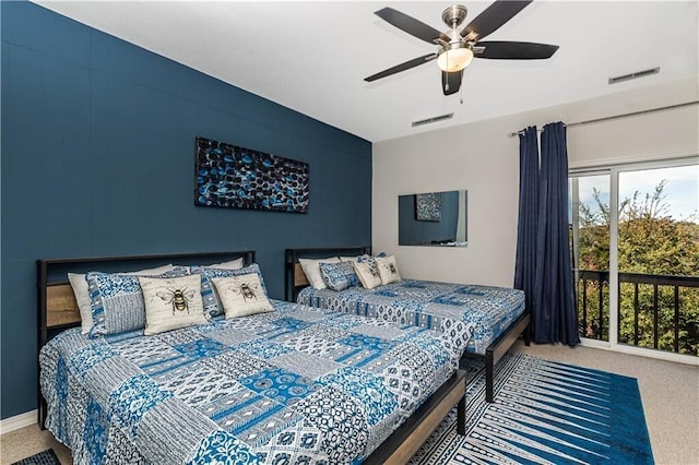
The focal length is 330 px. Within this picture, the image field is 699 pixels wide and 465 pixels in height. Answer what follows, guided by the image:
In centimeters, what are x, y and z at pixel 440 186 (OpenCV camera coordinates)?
(130, -66, 469)

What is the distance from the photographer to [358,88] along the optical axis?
342cm

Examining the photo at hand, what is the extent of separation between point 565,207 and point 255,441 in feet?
12.7

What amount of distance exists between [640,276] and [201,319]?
172 inches

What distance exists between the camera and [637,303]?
359 cm

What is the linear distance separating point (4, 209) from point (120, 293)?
86cm

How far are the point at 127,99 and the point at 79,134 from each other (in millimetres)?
461

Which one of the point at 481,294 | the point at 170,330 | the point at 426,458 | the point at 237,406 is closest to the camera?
the point at 237,406

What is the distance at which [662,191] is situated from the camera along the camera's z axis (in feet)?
11.2

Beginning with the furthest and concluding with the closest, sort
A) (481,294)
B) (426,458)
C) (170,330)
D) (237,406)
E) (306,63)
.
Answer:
(481,294), (306,63), (170,330), (426,458), (237,406)

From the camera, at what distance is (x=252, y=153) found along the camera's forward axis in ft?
11.4

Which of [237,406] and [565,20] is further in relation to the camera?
[565,20]

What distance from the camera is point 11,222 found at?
209 centimetres

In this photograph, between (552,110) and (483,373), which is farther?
(552,110)

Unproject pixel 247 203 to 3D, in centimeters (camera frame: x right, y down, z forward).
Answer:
(-107, -30, 344)

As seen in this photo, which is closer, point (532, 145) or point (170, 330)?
point (170, 330)

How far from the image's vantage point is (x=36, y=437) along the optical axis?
6.77ft

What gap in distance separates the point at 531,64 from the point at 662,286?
2.70 metres

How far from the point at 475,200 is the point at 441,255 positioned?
0.90 meters

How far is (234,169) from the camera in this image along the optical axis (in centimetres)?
331

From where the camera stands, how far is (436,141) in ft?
15.5

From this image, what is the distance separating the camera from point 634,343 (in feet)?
11.8

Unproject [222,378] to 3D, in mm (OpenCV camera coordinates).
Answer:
(-577, 661, 1493)
